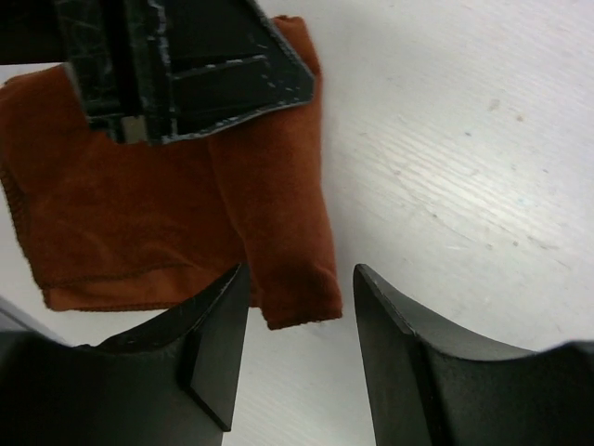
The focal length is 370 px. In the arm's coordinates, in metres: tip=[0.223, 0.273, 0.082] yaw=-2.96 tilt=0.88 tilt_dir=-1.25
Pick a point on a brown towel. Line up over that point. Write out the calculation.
Brown towel: at (124, 227)
Spot straight below the gripper: (310, 266)
Gap right in the image: about -0.120 m
Gap up in the image: about 0.018 m
Image right, in the arm's axes = (cos(yaw), sin(yaw)) = (cos(-2.96), sin(-2.96)) = (-0.984, -0.181)
Image up, in the arm's axes = (-sin(yaw), cos(yaw)) = (0.181, -0.984)
Move = gap right * image right + gap up * image up = -0.120 * (-0.984, -0.181) + 0.018 * (0.181, -0.984) = (0.121, 0.004) m
Target = tip + move = (0.223, 0.273) + (0.121, 0.004) = (0.344, 0.277) m
Length of the move = sqrt(0.121^2 + 0.004^2) = 0.121 m
Lined up before the move (within 0.02 m)? 0.121 >= 0.02, so no
